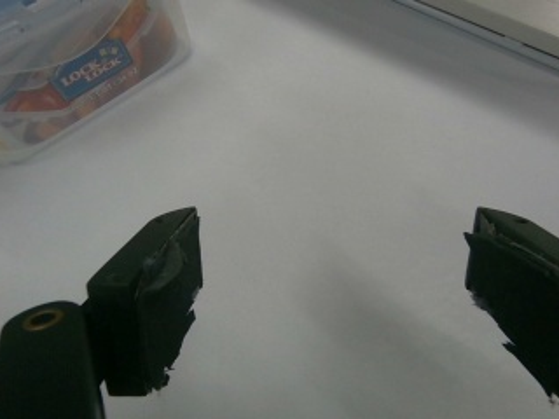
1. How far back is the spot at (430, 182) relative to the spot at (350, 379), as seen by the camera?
Behind the spot at (350, 379), at a greater camera distance, sits the spot at (430, 182), by 33 mm.
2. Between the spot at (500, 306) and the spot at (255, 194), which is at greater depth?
Comparing how far the spot at (500, 306) and the spot at (255, 194) are from the camera, the farther is the spot at (255, 194).
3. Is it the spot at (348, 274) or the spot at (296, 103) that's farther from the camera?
Of the spot at (348, 274) and the spot at (296, 103), the more distant from the viewpoint is the spot at (296, 103).
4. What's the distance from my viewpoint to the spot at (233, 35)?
The distance from the camera to the spot at (233, 35) is 216 mm.
